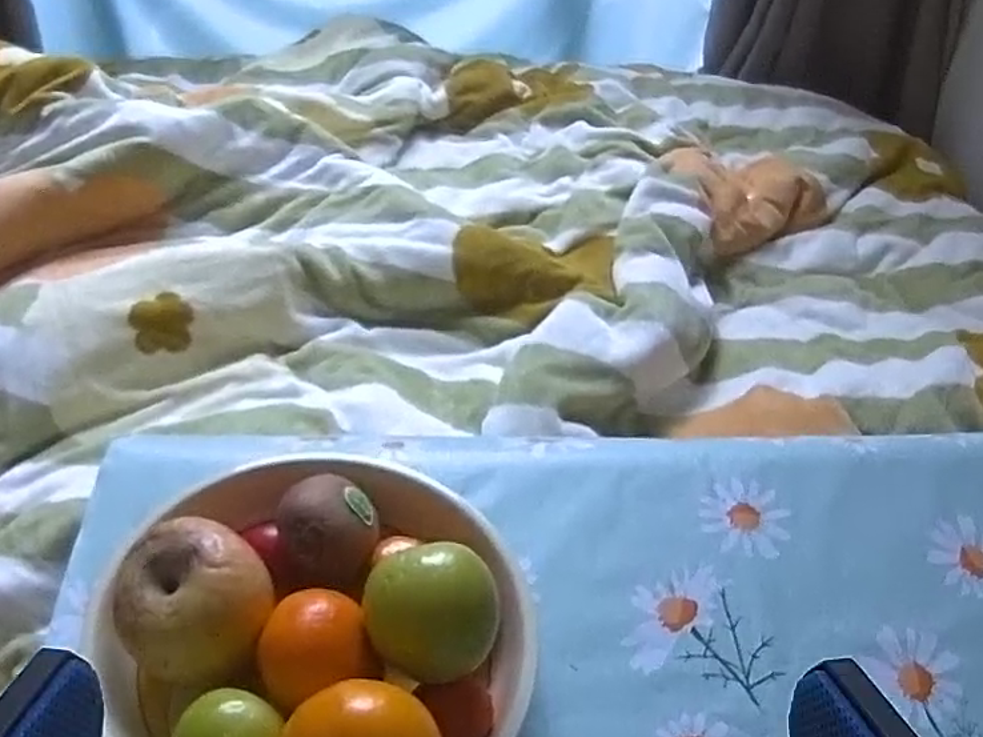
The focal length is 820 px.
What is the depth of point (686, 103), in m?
1.183
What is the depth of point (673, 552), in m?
0.414
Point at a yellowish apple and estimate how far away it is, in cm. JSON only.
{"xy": [191, 597], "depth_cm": 31.2}
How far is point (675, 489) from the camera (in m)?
0.442
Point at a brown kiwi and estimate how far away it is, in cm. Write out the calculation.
Position in the image: (327, 524)
Edge pixels: (281, 530), (382, 536)
Size in the image = √((382 - 281)² + (536 - 530)²) = 101 px
Real size ≈ 4.5 cm
Depth = focal length × real size / size in the image = 820 × 4.5 / 101 = 36.5 cm
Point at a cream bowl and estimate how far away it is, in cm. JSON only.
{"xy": [513, 677], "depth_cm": 33.1}
